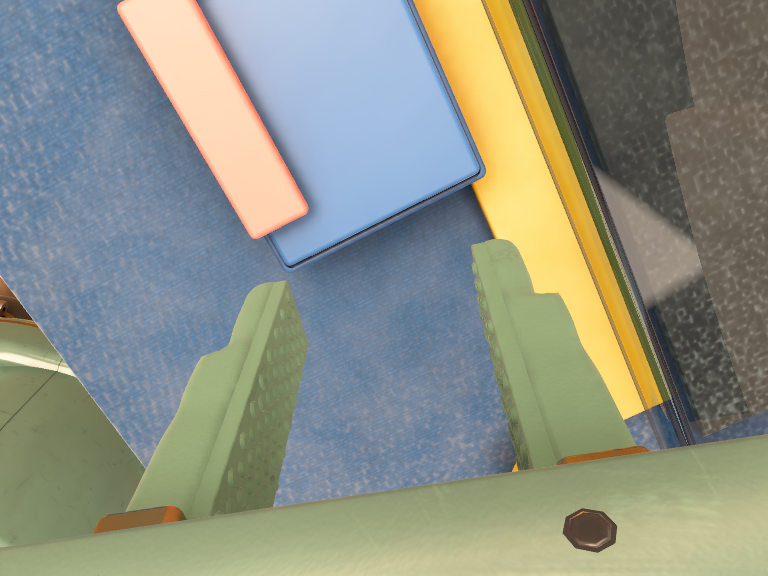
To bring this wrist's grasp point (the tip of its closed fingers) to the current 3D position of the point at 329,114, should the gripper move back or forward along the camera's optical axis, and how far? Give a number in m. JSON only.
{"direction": "forward", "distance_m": 0.118}

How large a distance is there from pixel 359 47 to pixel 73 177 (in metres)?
0.175

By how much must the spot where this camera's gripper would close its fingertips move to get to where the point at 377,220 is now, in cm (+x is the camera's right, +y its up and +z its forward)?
(-0.4, 3.4, 13.5)

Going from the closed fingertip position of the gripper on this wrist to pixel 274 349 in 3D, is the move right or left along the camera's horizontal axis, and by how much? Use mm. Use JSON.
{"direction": "left", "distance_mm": 24}

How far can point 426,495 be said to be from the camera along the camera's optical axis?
6.4 centimetres

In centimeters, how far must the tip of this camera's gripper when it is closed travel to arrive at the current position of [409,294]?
20.7

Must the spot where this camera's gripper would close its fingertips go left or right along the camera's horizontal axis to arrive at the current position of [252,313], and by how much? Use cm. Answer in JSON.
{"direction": "left", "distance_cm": 3.0}

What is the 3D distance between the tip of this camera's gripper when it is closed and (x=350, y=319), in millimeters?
211

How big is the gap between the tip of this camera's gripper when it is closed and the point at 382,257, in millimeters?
199

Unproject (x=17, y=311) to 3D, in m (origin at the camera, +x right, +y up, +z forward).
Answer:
(-0.603, -0.039, 0.997)

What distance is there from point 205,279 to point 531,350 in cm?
27.8

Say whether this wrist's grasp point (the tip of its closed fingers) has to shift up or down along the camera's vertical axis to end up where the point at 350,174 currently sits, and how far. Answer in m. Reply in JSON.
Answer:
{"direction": "up", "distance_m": 0.055}

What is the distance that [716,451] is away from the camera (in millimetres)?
61

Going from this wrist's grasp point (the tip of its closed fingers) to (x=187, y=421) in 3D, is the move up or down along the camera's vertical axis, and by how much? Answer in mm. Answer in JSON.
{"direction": "down", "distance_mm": 21}

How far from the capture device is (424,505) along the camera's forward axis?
63 mm

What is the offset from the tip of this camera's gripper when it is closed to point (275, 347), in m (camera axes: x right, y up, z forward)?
(-0.024, -0.011, -0.023)

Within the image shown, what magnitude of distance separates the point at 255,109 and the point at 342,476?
24.1 centimetres

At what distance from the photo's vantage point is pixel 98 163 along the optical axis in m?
0.325

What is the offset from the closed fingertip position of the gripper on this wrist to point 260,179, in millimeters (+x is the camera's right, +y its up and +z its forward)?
(-55, 50, 115)

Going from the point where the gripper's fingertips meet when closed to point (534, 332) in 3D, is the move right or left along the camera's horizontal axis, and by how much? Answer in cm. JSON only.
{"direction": "right", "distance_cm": 2.6}
